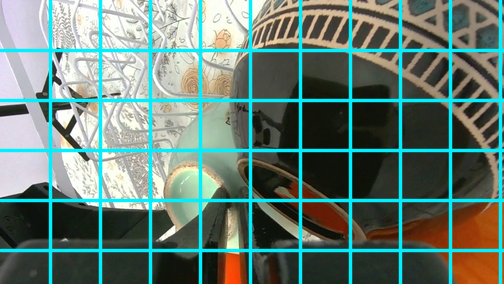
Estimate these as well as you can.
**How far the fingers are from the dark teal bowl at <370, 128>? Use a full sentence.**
The distance separating the dark teal bowl at <370, 128> from the fingertips is 8.9 cm.

